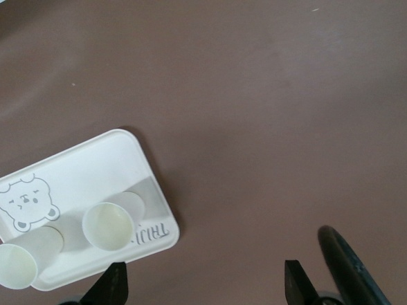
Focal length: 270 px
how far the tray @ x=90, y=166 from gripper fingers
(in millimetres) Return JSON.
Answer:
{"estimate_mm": 355}
